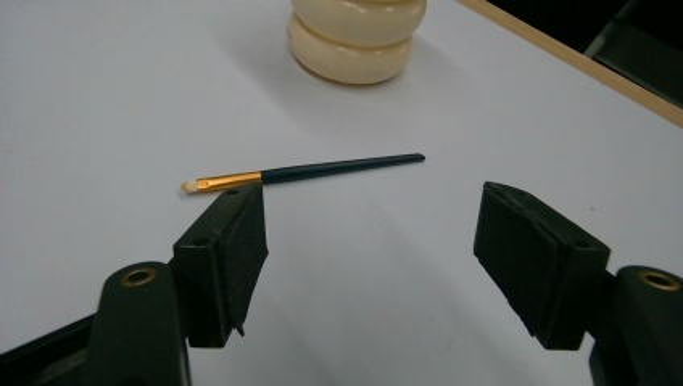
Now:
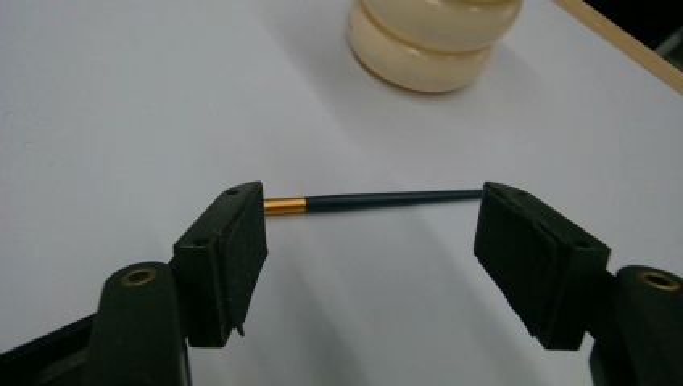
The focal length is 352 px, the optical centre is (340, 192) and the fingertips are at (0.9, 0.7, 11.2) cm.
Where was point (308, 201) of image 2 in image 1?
[263, 174]
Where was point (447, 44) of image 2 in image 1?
[369, 39]
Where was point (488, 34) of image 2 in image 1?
[405, 27]
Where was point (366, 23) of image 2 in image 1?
[301, 31]
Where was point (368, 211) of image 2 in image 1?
[318, 179]
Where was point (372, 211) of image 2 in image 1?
[322, 178]
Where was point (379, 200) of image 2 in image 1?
[328, 168]
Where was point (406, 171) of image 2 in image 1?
[350, 145]
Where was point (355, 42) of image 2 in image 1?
[295, 49]
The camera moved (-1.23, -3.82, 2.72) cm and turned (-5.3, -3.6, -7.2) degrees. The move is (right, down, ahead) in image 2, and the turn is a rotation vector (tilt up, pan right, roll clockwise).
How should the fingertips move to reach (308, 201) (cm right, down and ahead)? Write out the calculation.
Same point in image 1: (263, 174)
Lens distortion: small
With the camera's turn undone = (263, 174) rotated by (5.3, 3.6, 7.2) degrees = (290, 133)
Disparity in y = 133 - 201 = -68 px
Pixels from centre = 133 - 192 = -59 px
Depth = (focal length * move down - pixels from centre * move ahead) / disparity = (352 * (-3.82) - (-59) * 2.72) / (-68) = (-1344.64 - (-160.48)) / (-68) = -1184.16 / (-68) = 17.4 cm
Right of the camera = (x - centre x) * depth / focal length = (308 - 340) * 17.4 / 352 = -1.6 cm
Down from the camera = (y - centre y) * depth / focal length = (201 - 192) * 17.4 / 352 = 0.4 cm
Offset = (right, down, depth) - fingertips = (-1.6, 0.4, 17.4) - (0.9, 0.7, 11.2) = (-2.5, -0.3, 6.2) cm
Is that point where the fingertips would close? no
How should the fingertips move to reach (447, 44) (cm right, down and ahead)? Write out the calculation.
Same point in image 1: (369, 39)
Lens distortion: small
With the camera's turn undone = (369, 39) rotated by (5.3, 3.6, 7.2) degrees = (415, 4)
Disparity in y = 4 - 44 = -40 px
Pixels from centre = 4 - 192 = -188 px
Depth = (focal length * move down - pixels from centre * move ahead) / disparity = (352 * (-3.82) - (-188) * 2.72) / (-40) = (-1344.64 - (-511.36)) / (-40) = -833.28 / (-40) = 20.8 cm
Right of the camera = (x - centre x) * depth / focal length = (447 - 340) * 20.8 / 352 = 6.3 cm
Down from the camera = (y - centre y) * depth / focal length = (44 - 192) * 20.8 / 352 = -8.7 cm
Offset = (right, down, depth) - fingertips = (6.3, -8.7, 20.8) - (0.9, 0.7, 11.2) = (5.4, -9.4, 9.6) cm
Is that point where the fingertips would close? no
